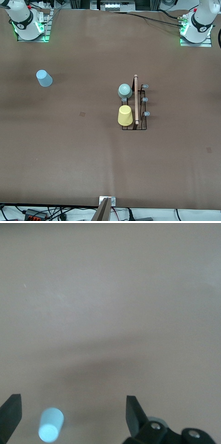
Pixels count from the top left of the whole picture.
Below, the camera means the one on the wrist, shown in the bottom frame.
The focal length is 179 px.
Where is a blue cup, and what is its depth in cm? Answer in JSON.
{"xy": [51, 424], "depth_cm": 52.3}
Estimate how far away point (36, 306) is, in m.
0.562
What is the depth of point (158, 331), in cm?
59.2
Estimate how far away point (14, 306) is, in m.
0.559
